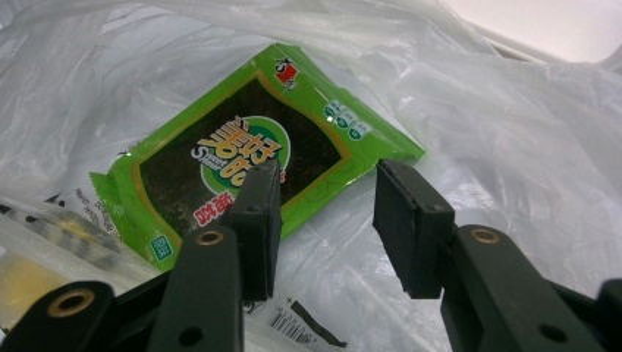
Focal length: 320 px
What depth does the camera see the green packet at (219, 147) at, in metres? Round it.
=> 0.18 metres
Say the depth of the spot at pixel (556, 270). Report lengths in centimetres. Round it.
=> 13 centimetres
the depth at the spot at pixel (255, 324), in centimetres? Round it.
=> 15 centimetres
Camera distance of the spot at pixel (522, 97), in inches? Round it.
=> 7 inches
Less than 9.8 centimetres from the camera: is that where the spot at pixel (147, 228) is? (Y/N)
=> N
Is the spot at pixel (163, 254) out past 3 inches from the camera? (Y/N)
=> Y
